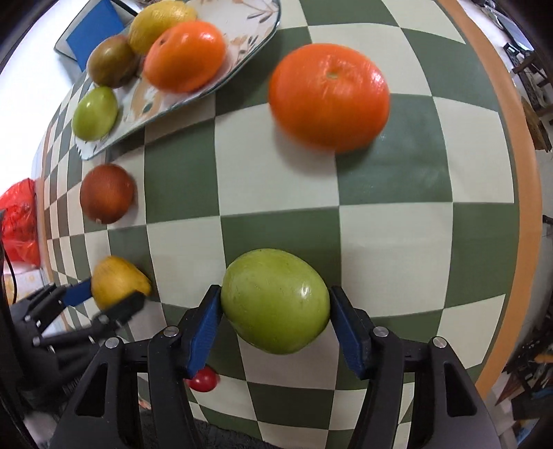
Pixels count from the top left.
Q: Measure how much further back point (x=196, y=139) is relative to point (x=413, y=140). Tell me briefly.
A: About 3.9 centimetres further away.
Q: What distance is point (x=199, y=200) from the camera at? Answer in a sentence.
A: Its depth is about 14.9 centimetres.
Q: Which has the larger distance to the camera, point (x=350, y=93) or point (x=216, y=158)? Answer in a sentence.
A: Point (x=216, y=158) sits farther back.
